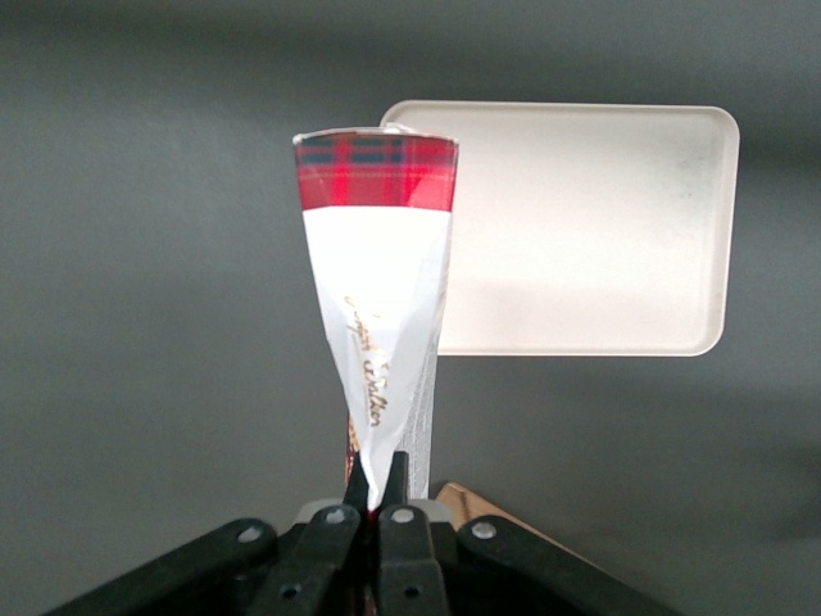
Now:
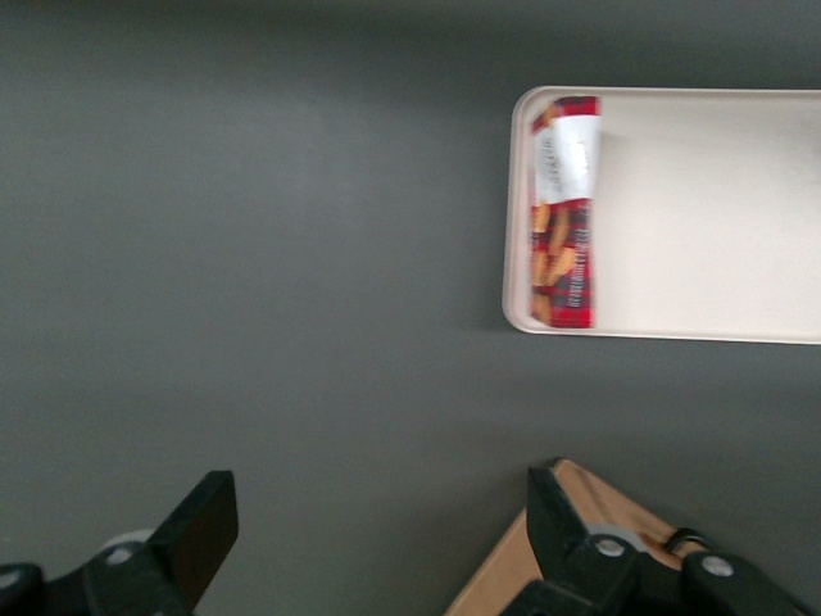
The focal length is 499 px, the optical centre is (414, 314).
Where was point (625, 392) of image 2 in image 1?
[506, 410]
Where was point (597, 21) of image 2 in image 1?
[459, 32]
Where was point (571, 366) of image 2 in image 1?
[450, 386]
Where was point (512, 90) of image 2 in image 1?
[376, 103]
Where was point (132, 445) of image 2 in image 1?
out of view
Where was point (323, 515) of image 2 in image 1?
hidden
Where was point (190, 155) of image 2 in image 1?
[35, 172]
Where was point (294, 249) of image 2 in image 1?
[155, 271]
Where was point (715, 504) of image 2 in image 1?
[601, 520]
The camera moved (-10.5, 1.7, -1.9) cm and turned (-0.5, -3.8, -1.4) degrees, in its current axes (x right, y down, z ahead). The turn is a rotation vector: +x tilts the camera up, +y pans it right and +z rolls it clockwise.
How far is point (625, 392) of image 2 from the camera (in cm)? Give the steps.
Same point in image 1: (506, 410)
Lens distortion: small
Corrected for the turn = (506, 410) rotated by (0.5, 3.8, 1.4) degrees = (538, 409)
Parallax in x = 538 - 625 = -87 px
Pixels from centre = 538 - 414 = 124 px
Depth = (focal length * move right - pixels from centre * move ahead) / parallax = (499 * (-10.5) - 124 * (-1.9)) / (-87) = (-5239.5 - (-235.6)) / (-87) = -5003.9 / (-87) = 57.5 cm
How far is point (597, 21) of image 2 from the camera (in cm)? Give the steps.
Same point in image 1: (459, 32)
Lens distortion: small
Corrected for the turn = (459, 32) rotated by (0.5, 3.8, 1.4) degrees = (500, 25)
Parallax in x = 500 - 597 = -97 px
Pixels from centre = 500 - 414 = 86 px
Depth = (focal length * move right - pixels from centre * move ahead) / parallax = (499 * (-10.5) - 86 * (-1.9)) / (-97) = (-5239.5 - (-163.4)) / (-97) = -5076.1 / (-97) = 52.3 cm
